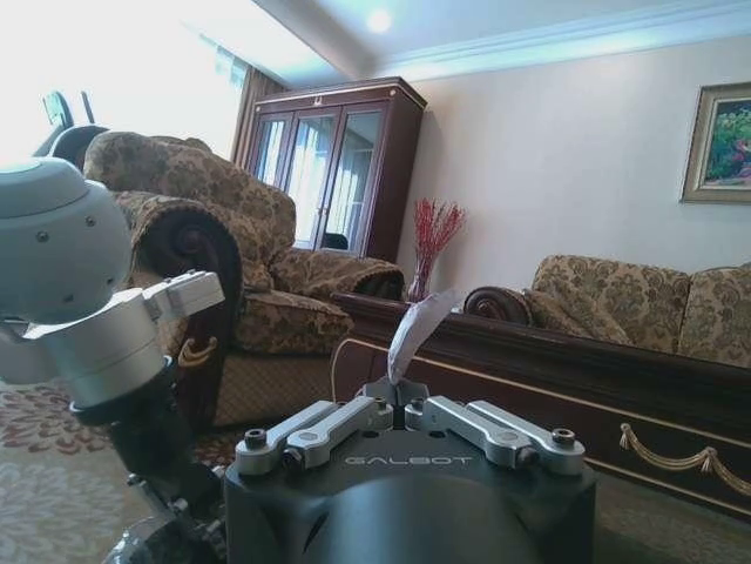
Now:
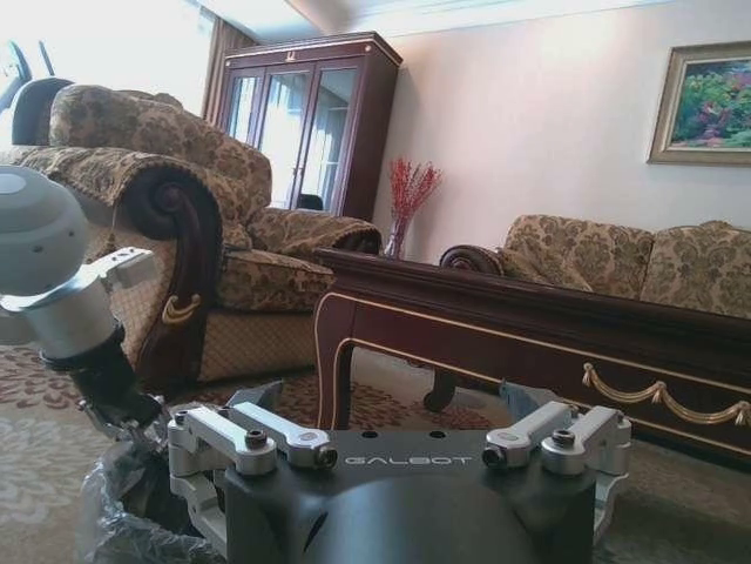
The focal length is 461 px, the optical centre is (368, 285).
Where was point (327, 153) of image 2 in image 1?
[353, 193]
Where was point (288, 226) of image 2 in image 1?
[310, 266]
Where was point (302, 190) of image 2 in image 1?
[326, 230]
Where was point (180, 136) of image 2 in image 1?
[206, 179]
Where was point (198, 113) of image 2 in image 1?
[228, 156]
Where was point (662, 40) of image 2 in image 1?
[690, 80]
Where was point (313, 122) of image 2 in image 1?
[339, 164]
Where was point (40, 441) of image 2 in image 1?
[46, 490]
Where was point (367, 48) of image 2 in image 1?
[392, 92]
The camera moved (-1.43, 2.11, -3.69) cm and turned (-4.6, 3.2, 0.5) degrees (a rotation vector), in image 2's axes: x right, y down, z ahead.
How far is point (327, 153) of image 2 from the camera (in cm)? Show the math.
In image 1: (353, 193)
Lens distortion: small
With the camera's turn undone = (353, 193) rotated by (4.6, -3.2, -0.5) degrees = (326, 154)
Parallax in x = 326 − 327 = -1 px, too small to triangulate
Estimated depth ≈ 338.9 cm
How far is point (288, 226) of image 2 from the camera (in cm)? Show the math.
In image 1: (310, 266)
Lens distortion: small
With the camera's turn undone = (310, 266) rotated by (4.6, -3.2, -0.5) degrees = (283, 229)
Parallax in x = 283 − 288 = -5 px, too small to triangulate
Estimated depth ≈ 205.5 cm
